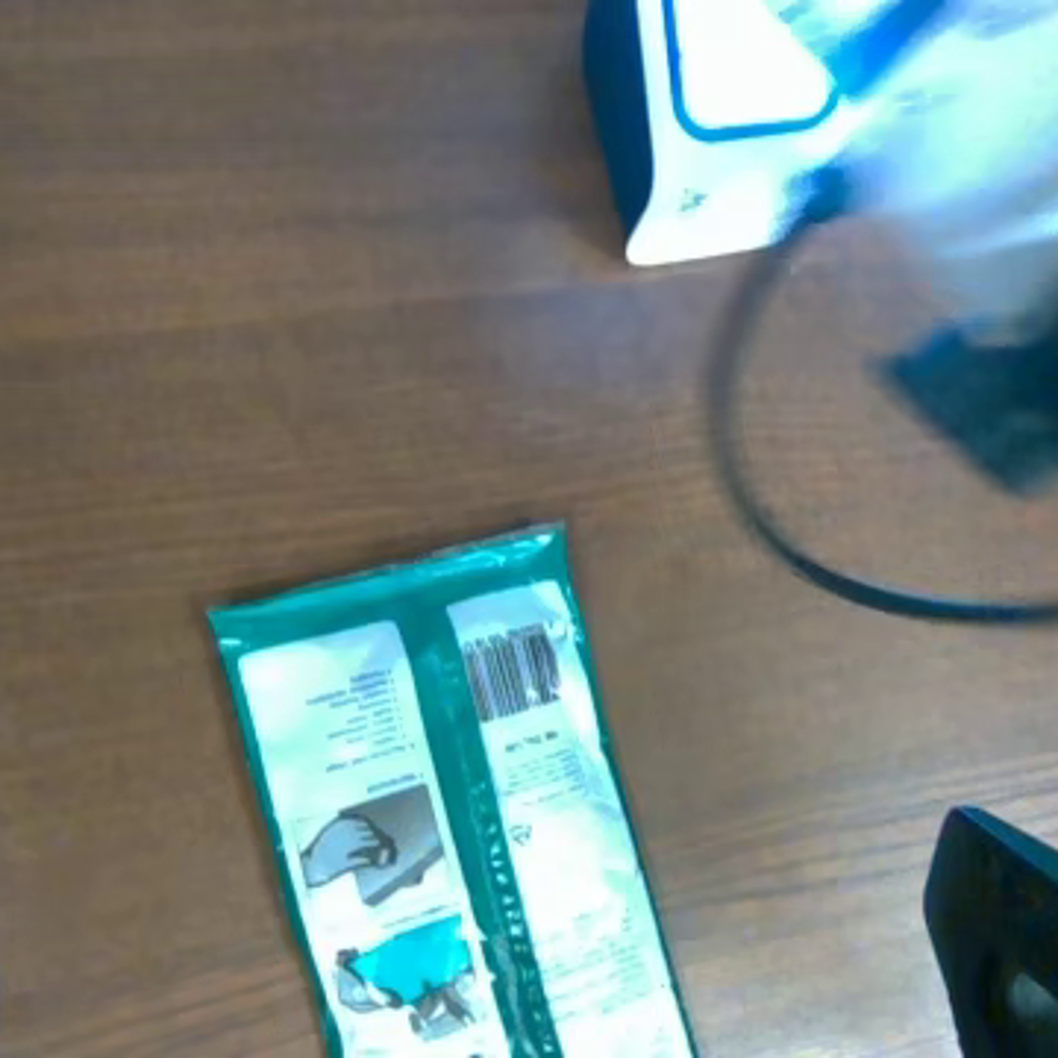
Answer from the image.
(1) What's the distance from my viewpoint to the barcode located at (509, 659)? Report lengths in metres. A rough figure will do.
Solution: 0.37 m
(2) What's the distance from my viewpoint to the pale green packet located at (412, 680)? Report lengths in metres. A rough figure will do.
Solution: 0.36 m
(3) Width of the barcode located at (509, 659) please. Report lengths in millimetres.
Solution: 35 mm
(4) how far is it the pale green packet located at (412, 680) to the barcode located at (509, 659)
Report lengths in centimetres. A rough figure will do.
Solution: 4 cm
